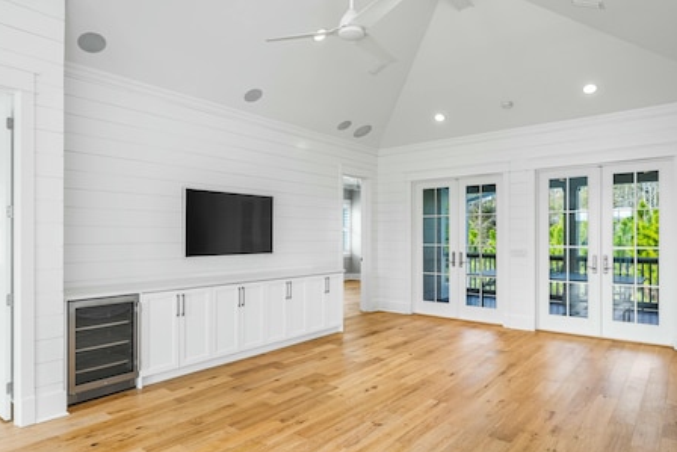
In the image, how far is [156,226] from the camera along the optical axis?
4634 mm

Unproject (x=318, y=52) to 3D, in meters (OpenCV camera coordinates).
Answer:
(-0.24, -1.93, 5.22)

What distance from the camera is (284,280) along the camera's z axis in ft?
17.9

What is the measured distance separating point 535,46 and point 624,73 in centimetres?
103

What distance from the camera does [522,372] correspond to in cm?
467

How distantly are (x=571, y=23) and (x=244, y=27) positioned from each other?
3.45 m

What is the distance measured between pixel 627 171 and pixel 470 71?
234 cm

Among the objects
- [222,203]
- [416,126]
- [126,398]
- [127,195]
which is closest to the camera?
[126,398]

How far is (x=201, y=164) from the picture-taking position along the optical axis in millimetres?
5070

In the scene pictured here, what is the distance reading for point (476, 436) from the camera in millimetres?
3189

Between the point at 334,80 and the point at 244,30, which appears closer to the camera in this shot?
the point at 244,30

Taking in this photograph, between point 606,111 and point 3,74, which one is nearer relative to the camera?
point 3,74

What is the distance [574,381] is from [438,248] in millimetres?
3478

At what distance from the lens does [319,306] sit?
19.6 feet

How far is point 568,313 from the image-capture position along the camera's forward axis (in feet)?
21.3

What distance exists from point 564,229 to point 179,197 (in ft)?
16.6

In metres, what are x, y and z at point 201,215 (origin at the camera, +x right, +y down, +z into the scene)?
(-1.50, -0.11, 4.98)

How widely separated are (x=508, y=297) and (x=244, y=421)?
4.69 meters

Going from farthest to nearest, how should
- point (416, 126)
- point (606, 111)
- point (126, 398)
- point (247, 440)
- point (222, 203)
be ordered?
point (416, 126)
point (606, 111)
point (222, 203)
point (126, 398)
point (247, 440)

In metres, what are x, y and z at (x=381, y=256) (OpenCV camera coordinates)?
(0.73, 0.53, 8.10)

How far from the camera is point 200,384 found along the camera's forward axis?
410 cm

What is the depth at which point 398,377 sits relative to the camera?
444 cm

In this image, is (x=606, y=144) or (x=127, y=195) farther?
(x=606, y=144)
